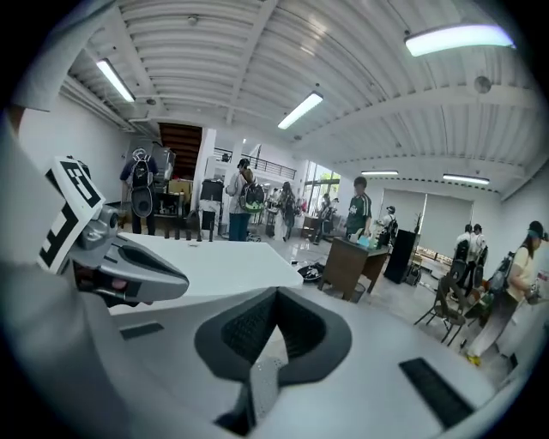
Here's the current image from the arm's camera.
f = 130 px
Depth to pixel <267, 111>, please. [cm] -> 221.0 cm from the camera.
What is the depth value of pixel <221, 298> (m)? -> Close to 0.520 m.
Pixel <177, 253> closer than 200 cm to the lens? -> yes
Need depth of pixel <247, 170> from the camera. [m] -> Approximately 1.818 m.
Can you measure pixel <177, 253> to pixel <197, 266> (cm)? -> Just about 23.1 cm.
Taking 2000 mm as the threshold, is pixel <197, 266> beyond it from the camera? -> no
